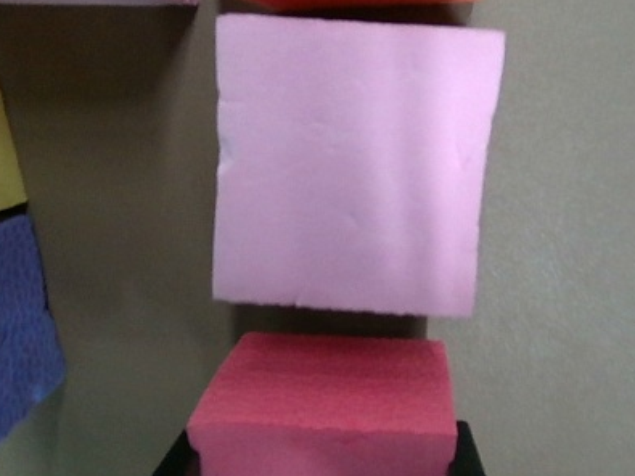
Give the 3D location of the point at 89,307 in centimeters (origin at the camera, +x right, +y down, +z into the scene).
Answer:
(-7.6, 2.3, 21.4)

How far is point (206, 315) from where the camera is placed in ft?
0.685

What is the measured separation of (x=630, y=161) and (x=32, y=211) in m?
0.187

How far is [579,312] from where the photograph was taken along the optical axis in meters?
0.192

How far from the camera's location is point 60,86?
0.196 meters

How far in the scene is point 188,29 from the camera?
0.186 meters

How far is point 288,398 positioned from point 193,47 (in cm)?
10.6

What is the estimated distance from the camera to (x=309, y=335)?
0.627 feet

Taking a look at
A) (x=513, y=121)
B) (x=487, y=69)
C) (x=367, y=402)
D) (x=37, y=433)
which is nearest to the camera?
(x=487, y=69)

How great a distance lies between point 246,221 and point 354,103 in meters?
0.034

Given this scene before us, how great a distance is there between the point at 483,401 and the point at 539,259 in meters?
0.052

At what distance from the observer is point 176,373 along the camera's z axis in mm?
216

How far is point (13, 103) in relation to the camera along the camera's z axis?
19.9cm

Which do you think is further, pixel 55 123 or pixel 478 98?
pixel 55 123

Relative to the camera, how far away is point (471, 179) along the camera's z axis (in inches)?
4.97

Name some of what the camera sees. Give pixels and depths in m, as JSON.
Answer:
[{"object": "red block", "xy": [319, 462], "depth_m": 0.135}]

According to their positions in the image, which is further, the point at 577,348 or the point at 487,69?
the point at 577,348

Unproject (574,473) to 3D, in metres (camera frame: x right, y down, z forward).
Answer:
(0.088, 0.081, 0.207)
